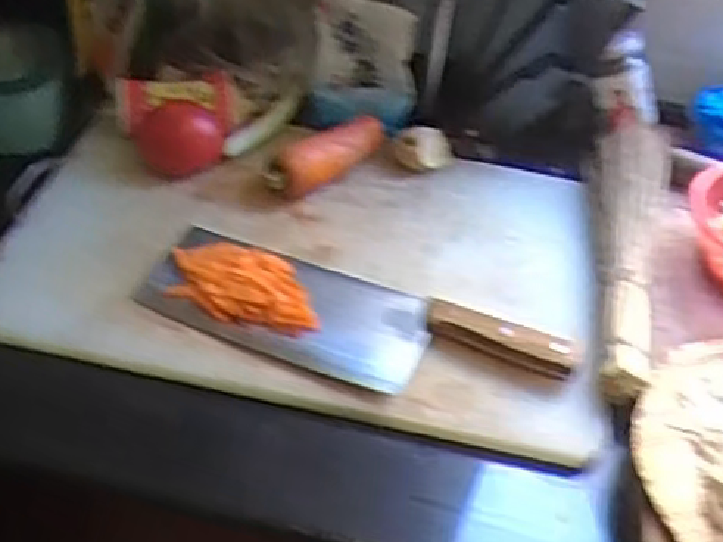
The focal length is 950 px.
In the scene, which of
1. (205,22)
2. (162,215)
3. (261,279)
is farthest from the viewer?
(205,22)

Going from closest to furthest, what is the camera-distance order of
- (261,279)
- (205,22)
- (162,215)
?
(261,279) → (162,215) → (205,22)

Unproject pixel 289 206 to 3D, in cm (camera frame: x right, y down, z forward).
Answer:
(-6.4, -5.7, 84.3)

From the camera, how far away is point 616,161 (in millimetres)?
904

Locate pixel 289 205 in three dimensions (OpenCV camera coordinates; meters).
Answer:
(-0.064, -0.058, 0.843)

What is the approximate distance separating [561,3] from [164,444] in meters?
0.536

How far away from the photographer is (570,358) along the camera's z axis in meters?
0.728

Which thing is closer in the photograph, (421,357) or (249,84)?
(421,357)

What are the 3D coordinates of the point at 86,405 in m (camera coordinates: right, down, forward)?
(-0.202, 0.099, 0.692)

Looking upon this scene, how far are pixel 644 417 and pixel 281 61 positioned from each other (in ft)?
1.775

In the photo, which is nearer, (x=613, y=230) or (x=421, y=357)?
(x=421, y=357)

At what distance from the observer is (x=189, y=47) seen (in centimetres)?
94.4

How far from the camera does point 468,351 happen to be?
0.736m

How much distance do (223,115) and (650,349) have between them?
0.449 meters

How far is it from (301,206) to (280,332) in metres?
0.162

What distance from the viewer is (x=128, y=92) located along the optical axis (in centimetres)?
90.4

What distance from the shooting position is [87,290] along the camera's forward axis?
2.478 feet

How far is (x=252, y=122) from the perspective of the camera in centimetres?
92.6

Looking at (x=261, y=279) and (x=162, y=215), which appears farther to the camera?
(x=162, y=215)

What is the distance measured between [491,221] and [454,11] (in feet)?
0.700

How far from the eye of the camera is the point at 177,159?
0.870 metres

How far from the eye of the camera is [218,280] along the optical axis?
0.751 meters

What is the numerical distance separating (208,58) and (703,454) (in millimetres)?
591
